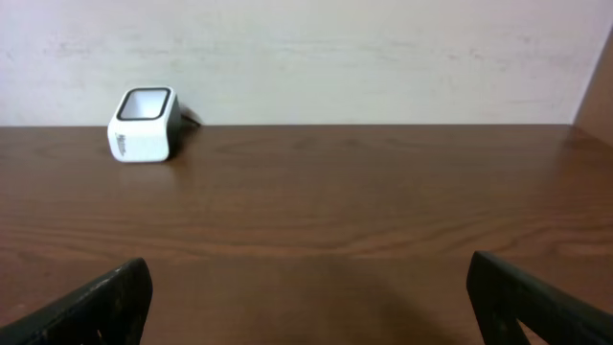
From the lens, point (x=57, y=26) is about 0.52 m away.
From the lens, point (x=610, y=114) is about 0.53 m away.
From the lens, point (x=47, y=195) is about 0.41 m away.
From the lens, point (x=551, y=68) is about 0.56 m away.
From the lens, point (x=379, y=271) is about 0.30 m away.
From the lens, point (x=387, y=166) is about 0.47 m away.
